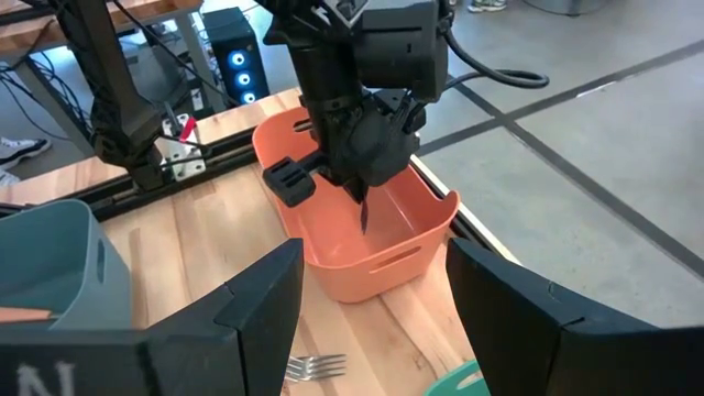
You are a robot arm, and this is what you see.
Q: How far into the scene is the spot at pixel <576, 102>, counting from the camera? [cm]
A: ~201 cm
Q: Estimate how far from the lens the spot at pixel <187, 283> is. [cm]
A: ~48 cm
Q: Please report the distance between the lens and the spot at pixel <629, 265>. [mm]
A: ~1333 mm
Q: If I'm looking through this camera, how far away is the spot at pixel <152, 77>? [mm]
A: ~2435 mm
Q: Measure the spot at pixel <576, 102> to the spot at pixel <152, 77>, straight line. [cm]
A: ~269 cm
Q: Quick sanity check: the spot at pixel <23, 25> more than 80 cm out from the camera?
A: yes
